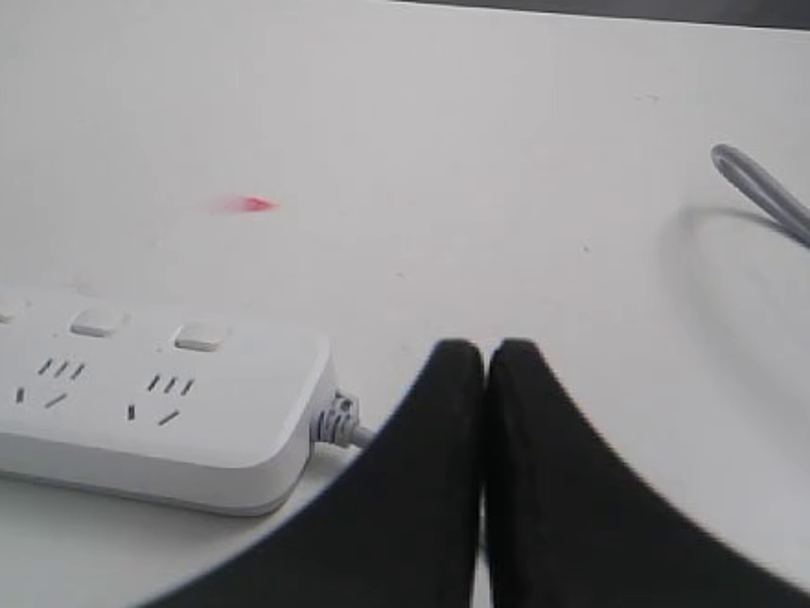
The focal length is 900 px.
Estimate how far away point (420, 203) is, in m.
0.48
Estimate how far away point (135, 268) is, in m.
0.43
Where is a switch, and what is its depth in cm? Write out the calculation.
Position in the image: (100, 319)
Endpoints: (74, 322), (126, 322)
Size in pixels = 126 − 74 = 52 px
Physical size ≈ 1.9 cm
Depth = focal length × physical size / size in pixels = 900 × 1.9 / 52 = 32.9 cm
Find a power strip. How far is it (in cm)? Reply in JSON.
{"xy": [150, 402], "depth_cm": 31.7}
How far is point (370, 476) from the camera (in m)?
0.08
